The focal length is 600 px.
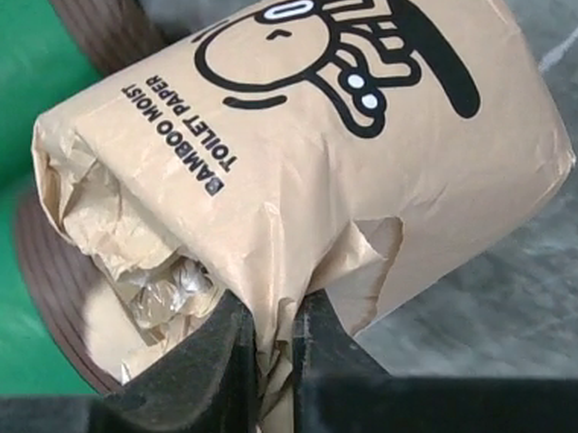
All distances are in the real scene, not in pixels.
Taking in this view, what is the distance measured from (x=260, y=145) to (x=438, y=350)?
20.3cm

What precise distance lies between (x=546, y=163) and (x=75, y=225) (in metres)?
0.124

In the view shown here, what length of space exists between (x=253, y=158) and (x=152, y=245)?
0.040m

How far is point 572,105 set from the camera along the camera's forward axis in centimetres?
29.5

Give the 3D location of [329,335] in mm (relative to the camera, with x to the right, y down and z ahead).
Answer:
(7, 20, 103)

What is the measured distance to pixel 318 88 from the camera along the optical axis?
0.136m

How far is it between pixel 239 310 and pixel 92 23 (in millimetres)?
176

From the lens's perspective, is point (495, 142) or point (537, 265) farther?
point (537, 265)

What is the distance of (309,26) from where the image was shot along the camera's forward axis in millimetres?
147

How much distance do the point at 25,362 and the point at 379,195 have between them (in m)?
0.165

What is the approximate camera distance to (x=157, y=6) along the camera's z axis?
27.0cm

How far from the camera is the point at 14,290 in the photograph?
230 millimetres

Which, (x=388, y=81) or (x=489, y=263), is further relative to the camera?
(x=489, y=263)

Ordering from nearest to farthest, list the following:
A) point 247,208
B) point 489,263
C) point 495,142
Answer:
point 247,208
point 495,142
point 489,263

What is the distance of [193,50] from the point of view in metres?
0.148

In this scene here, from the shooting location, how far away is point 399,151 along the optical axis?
0.135 m

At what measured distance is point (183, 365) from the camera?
8.9 cm

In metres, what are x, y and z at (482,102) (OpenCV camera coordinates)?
(0.048, -0.028, 0.146)

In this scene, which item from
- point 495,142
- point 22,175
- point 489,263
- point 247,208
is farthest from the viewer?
point 489,263

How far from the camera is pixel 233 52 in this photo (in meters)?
0.145

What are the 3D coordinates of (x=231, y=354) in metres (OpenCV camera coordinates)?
(-0.009, 0.021, 0.093)

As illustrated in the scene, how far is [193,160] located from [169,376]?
56 mm

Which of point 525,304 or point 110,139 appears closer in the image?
point 110,139
